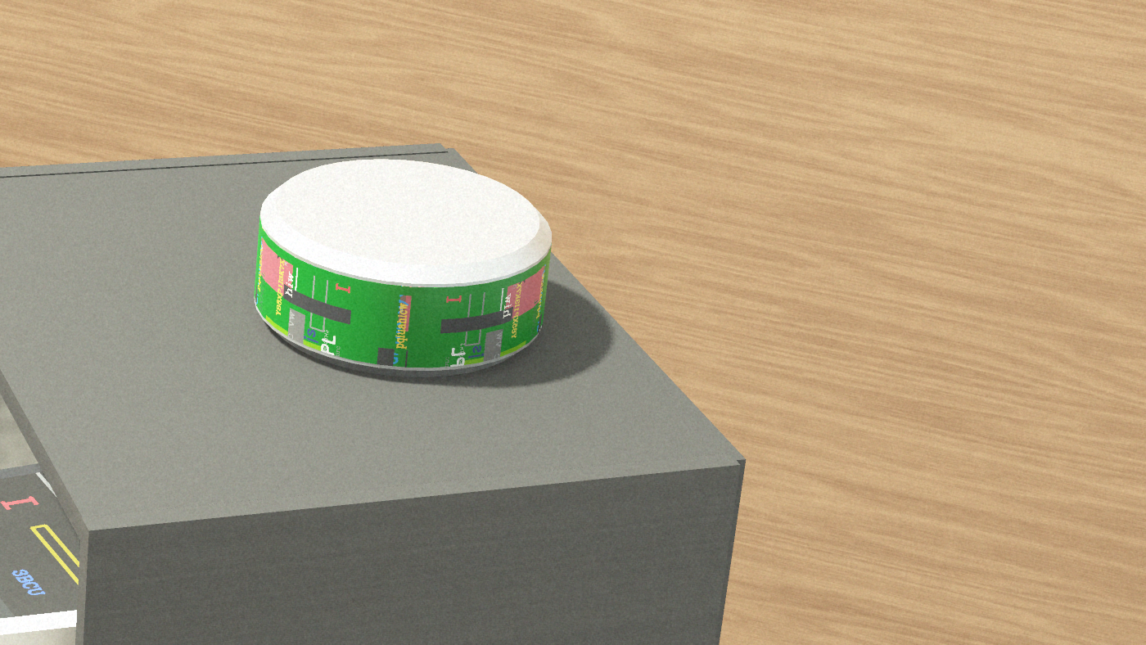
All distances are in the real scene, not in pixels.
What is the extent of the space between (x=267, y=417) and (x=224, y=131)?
217.3cm

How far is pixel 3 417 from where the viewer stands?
1.040 metres

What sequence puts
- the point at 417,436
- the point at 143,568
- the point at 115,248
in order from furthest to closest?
the point at 115,248 → the point at 417,436 → the point at 143,568

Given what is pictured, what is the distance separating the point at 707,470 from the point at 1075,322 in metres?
2.013

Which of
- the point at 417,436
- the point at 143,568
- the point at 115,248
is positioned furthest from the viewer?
the point at 115,248

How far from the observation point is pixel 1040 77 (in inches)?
109.60

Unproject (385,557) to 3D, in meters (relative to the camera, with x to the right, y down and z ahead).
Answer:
(-0.050, 0.062, 0.859)

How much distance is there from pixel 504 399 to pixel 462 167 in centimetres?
17.1

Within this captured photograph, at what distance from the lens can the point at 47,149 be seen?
10.178 feet

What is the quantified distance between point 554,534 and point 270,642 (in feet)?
0.271

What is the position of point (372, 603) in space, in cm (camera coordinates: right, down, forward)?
(-5.3, 7.5, 86.4)

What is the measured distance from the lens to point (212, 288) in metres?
0.961

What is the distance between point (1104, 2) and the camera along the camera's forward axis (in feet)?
8.998

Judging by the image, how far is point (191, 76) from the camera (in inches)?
119.17

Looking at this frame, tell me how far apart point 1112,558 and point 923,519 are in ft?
0.572

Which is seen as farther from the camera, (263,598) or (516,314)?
(516,314)

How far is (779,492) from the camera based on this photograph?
9.872ft

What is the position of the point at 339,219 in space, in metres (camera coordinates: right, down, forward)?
(-0.067, -0.029, 0.929)

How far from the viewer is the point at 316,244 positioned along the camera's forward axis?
2.993 ft

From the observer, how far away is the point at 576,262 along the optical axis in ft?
9.782

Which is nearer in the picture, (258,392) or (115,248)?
(258,392)

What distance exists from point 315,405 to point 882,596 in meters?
2.163
